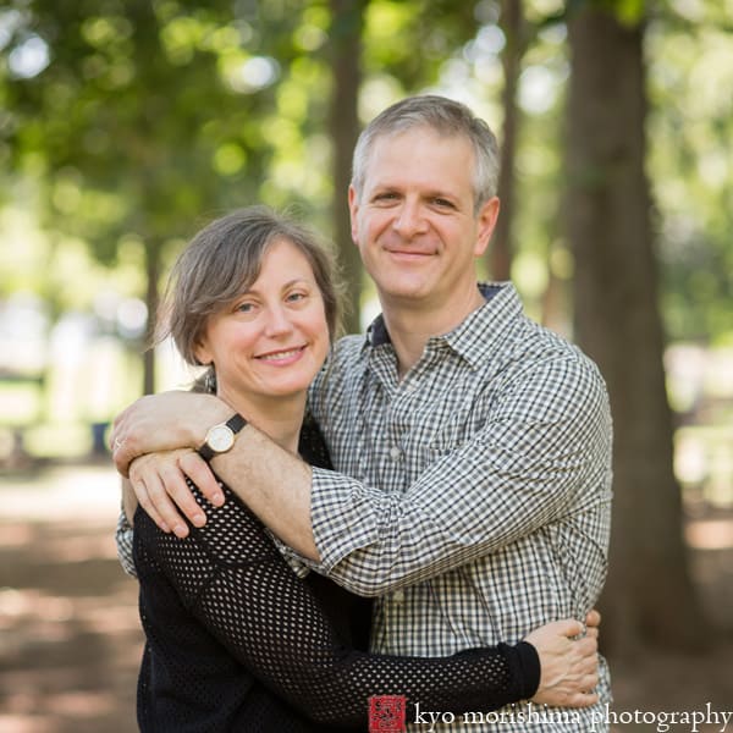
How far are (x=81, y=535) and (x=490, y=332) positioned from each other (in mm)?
12326

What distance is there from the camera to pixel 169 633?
108 inches

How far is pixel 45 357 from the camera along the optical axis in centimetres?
4050

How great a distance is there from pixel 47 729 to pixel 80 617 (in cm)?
310

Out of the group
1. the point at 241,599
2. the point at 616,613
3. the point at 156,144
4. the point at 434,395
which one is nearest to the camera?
the point at 241,599

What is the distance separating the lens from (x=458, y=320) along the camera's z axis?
323cm

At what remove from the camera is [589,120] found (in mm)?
8188

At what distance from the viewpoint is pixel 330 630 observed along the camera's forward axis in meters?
2.70

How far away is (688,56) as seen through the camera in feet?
54.3

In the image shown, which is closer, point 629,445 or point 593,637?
point 593,637

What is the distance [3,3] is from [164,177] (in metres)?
3.21

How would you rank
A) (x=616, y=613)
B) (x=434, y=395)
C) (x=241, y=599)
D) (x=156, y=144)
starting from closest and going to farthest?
(x=241, y=599)
(x=434, y=395)
(x=616, y=613)
(x=156, y=144)

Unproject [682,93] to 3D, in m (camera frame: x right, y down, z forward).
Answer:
(4.67, -4.04, 16.75)

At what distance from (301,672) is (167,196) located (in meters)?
9.79

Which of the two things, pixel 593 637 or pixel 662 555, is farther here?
pixel 662 555

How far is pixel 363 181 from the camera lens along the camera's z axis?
3.30 metres

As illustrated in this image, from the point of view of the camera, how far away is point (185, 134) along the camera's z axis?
10.6 metres

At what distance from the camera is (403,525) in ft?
8.86

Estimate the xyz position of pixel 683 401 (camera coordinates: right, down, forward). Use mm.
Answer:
(8172, 897, 29188)

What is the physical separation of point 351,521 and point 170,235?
11.5 metres

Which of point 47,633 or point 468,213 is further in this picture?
point 47,633

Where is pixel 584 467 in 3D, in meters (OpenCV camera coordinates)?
(0.56, 0.26, 2.88)

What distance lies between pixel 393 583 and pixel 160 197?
9.76 m
